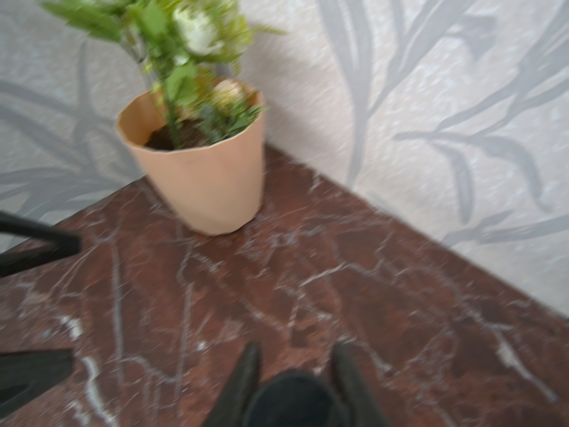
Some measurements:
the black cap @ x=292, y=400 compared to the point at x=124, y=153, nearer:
the black cap @ x=292, y=400
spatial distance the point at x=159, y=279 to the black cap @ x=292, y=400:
38 cm
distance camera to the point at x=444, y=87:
31 cm
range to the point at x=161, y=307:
36 cm
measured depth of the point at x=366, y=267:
38 cm
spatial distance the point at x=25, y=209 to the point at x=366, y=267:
64 cm
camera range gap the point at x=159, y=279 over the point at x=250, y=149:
6 cm
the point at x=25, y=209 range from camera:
48 cm
